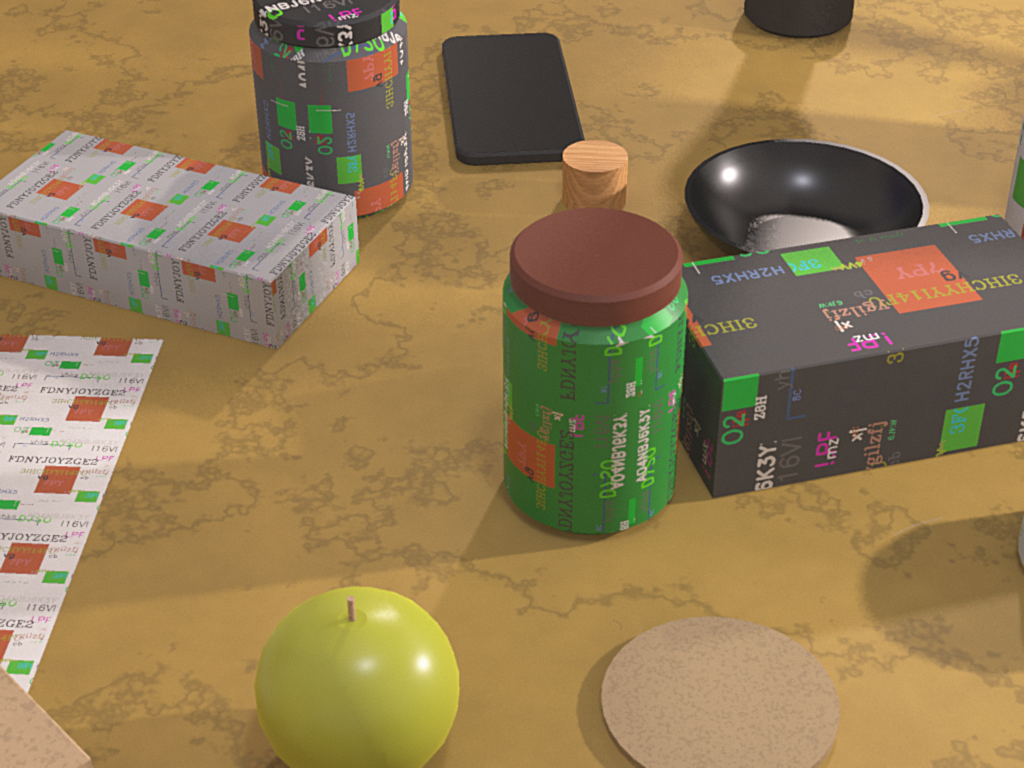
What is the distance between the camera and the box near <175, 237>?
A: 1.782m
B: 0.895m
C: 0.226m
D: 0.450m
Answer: B
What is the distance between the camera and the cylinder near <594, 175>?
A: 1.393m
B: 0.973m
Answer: B
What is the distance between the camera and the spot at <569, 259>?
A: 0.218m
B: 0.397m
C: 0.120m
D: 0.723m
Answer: D
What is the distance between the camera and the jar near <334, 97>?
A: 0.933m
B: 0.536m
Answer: A
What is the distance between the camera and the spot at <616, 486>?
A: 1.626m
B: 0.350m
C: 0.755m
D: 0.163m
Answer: C
